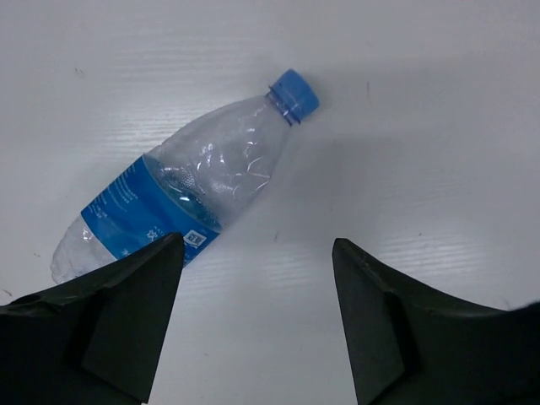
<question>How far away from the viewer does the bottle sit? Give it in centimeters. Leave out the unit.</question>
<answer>23.1</answer>
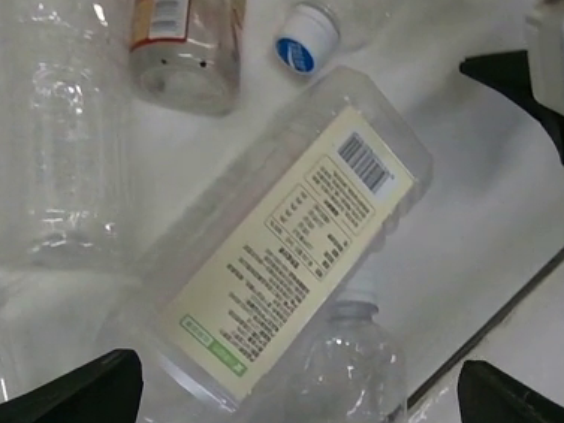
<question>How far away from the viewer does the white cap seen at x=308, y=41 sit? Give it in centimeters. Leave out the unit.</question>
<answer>31.3</answer>
